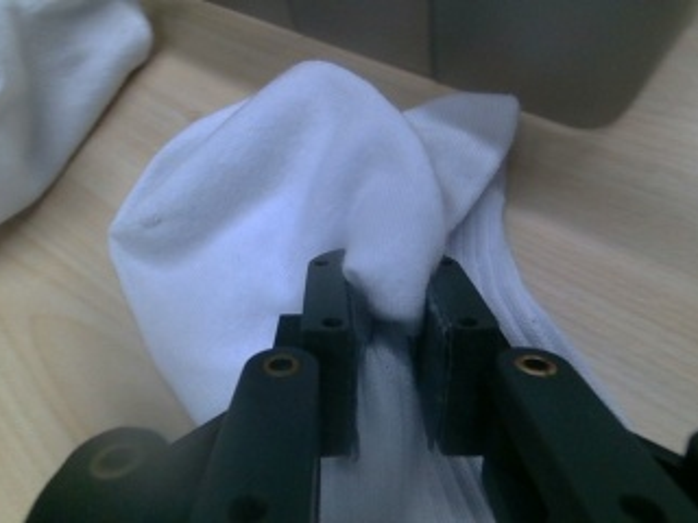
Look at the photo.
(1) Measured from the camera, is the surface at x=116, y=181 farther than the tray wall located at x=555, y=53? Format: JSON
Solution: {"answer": true}
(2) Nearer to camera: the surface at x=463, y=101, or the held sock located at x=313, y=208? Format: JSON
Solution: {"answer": "held sock located at x=313, y=208"}
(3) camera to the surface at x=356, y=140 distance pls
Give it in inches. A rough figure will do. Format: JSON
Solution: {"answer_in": 5}
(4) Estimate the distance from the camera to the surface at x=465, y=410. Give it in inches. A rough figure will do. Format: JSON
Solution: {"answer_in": 3}
